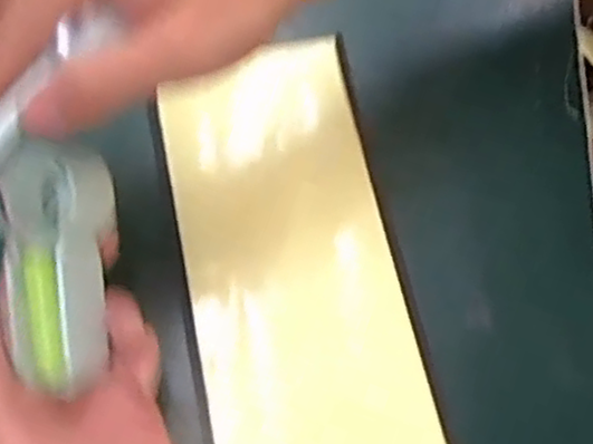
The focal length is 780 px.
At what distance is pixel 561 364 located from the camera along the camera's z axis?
0.381m

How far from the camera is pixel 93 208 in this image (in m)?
0.325

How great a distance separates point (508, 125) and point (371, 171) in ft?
0.273

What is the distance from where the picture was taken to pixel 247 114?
41.5 cm

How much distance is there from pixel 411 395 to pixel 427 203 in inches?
3.83

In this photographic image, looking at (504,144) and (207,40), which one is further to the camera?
(504,144)

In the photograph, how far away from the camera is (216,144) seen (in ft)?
1.352

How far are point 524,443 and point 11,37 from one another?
28.3 cm

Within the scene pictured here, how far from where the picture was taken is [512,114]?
438 mm

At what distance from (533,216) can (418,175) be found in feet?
0.198

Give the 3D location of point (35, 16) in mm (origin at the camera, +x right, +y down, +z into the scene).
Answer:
(-94, -75, 275)

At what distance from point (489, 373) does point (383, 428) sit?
57 millimetres

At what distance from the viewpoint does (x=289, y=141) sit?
413mm

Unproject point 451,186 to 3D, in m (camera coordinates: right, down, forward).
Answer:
(0.080, -0.018, 0.415)

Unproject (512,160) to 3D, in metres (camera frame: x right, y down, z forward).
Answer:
(0.113, -0.033, 0.425)

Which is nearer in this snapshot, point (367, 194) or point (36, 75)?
point (36, 75)

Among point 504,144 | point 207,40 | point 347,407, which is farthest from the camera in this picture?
point 504,144

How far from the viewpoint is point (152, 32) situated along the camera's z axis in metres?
0.261

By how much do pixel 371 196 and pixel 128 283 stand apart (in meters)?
0.133

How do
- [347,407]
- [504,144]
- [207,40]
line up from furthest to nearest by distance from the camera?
[504,144] > [347,407] > [207,40]

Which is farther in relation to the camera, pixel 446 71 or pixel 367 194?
pixel 446 71

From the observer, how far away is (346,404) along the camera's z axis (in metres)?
0.384

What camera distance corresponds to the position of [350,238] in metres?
0.404
